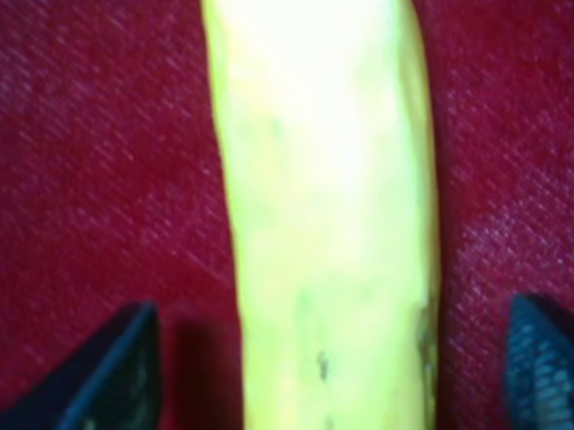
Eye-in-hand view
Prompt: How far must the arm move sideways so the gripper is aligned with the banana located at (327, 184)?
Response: left: 0.1 centimeters

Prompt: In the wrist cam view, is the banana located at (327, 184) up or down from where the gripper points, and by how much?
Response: up: 3.6 centimeters

